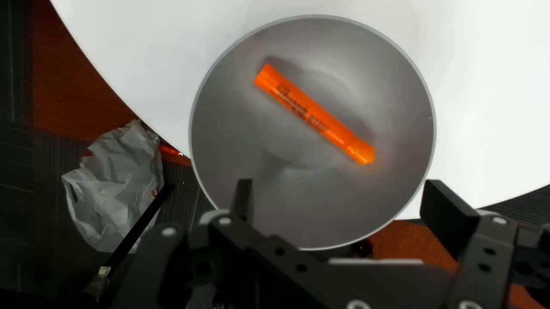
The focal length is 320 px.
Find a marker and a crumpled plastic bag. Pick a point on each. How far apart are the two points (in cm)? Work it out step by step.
Marker: at (315, 114), depth ≈ 26.1 cm
Crumpled plastic bag: at (117, 184), depth ≈ 87.3 cm
Gap across the image ≈ 48.7 cm
Depth gap = 87.3 − 26.1 = 61.2 cm
Distance = √(gap across the image² + depth gap²) = √(48.7² + 61.2²) = 78.2 cm
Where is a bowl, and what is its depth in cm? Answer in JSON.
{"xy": [228, 142], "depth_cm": 25.1}
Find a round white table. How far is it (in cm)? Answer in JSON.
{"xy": [481, 94], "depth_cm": 27.4}
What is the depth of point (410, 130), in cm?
24.1
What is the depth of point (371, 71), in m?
0.248
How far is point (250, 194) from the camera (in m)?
0.142
